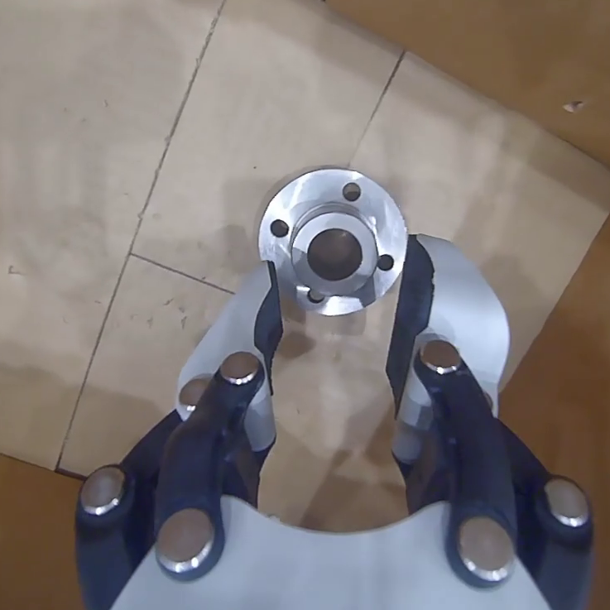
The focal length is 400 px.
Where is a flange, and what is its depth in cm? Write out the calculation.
Pixel: (333, 248)
Opposite edges: (298, 177), (370, 303)
Size in pixels = sqrt((370 - 298)^2 + (303 - 177)^2) = 145 px
Real size ≈ 5.1 cm
Distance = focal length * real size / size in pixels = 400 * 5.1 / 145 = 14.1 cm
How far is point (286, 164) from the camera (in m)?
0.142
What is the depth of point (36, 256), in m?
0.141
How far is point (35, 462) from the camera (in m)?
0.165
